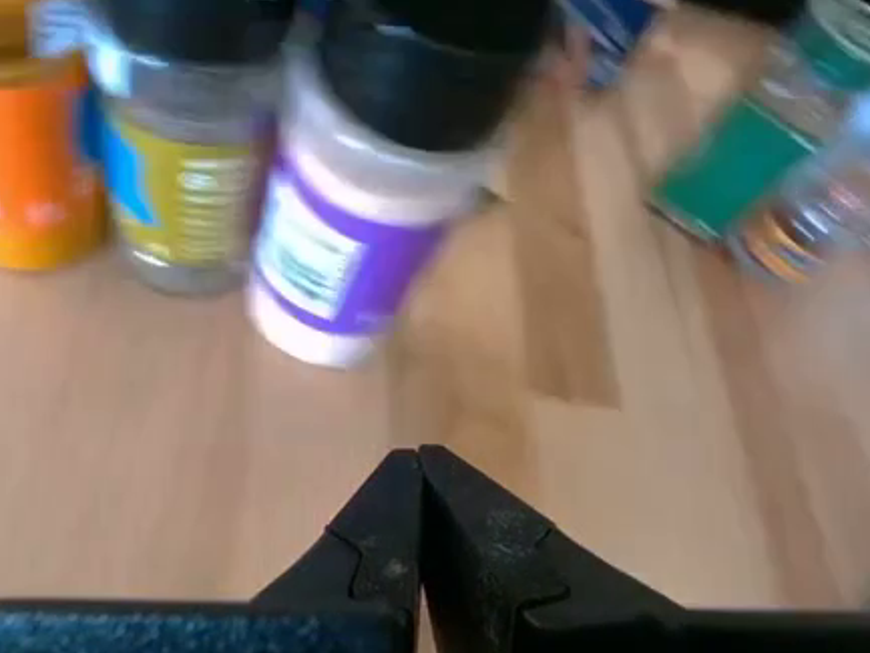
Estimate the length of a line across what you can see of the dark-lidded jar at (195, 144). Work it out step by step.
Actual span ≈ 4.0 cm
Edges: (103, 144), (272, 144)
Apparent span = 272 - 103 = 169 px
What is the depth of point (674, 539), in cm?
25.4
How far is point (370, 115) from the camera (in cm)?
12.5
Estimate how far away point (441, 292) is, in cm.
28.1
